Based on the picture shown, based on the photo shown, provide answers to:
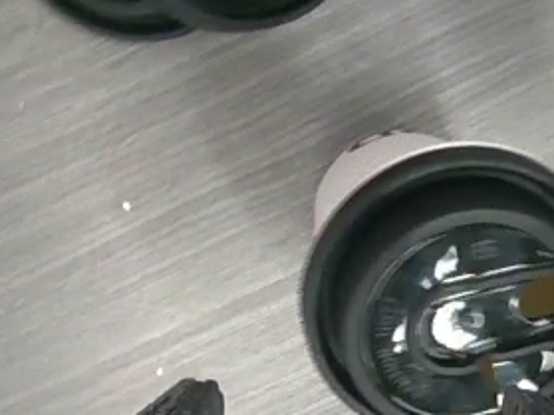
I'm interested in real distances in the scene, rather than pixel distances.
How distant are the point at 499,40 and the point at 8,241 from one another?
208 mm

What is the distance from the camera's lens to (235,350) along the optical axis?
0.337 metres

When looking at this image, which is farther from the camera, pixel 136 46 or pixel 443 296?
pixel 136 46

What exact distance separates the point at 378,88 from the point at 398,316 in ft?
0.445

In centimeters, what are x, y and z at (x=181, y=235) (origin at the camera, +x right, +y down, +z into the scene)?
(-3.8, 1.2, 32.3)

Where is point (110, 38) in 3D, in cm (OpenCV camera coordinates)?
(-6.0, -6.1, 30.4)

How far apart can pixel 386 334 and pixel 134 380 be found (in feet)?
0.556

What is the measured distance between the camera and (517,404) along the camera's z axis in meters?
0.130

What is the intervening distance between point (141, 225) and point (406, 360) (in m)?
0.151

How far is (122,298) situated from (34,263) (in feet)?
0.119

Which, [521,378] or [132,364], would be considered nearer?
[521,378]

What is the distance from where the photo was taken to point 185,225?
1.057 ft

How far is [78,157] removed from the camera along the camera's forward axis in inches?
12.38

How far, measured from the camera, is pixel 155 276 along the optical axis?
0.327m

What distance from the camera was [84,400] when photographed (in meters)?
0.339

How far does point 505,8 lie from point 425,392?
6.64 inches

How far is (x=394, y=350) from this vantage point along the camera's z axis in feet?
0.662

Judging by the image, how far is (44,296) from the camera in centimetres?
32.7

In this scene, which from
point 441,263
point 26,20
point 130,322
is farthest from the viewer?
point 130,322

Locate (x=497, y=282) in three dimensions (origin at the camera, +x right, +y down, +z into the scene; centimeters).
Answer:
(5.7, 1.9, 19.7)

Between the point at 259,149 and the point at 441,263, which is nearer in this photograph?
the point at 441,263

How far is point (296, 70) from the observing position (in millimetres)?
309

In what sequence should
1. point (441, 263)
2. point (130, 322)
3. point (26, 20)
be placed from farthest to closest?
point (130, 322) > point (26, 20) > point (441, 263)
